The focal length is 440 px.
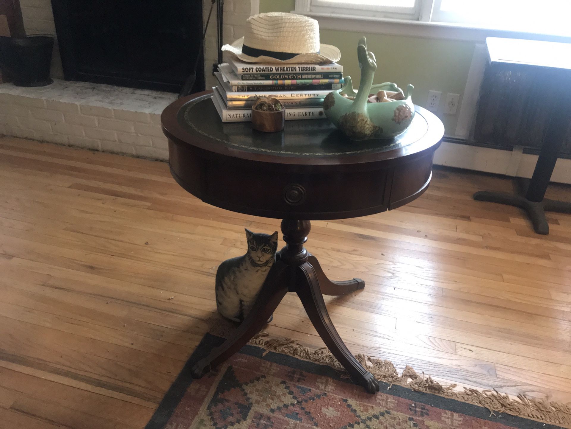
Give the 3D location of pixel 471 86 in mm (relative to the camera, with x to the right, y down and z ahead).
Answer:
(939, -645, 2234)

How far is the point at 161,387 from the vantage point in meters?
1.18

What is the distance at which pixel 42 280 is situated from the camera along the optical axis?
5.11 feet

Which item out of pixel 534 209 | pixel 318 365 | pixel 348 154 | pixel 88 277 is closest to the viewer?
pixel 348 154

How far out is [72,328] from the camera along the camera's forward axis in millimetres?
1366

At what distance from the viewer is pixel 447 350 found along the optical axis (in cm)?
133

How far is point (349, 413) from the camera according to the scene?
1126 millimetres

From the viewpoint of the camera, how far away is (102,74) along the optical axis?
2.82m

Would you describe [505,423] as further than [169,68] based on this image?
No

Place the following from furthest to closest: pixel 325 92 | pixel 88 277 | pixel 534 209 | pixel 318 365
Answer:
pixel 534 209
pixel 88 277
pixel 318 365
pixel 325 92

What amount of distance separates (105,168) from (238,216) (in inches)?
35.4

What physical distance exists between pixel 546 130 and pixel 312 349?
151 centimetres

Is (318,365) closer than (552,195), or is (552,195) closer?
(318,365)

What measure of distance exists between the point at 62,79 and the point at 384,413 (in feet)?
9.16

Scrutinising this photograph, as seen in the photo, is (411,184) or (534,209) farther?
(534,209)

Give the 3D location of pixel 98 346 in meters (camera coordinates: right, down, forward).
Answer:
(-0.55, 0.39, 1.31)

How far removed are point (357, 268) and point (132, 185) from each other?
123 cm

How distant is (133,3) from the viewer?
8.41 ft

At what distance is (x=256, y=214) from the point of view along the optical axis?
0.89 meters

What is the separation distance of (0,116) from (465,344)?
2.84 metres

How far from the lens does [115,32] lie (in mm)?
2682

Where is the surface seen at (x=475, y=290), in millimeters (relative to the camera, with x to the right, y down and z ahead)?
(681, 271, 1587)

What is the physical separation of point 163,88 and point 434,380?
224 centimetres
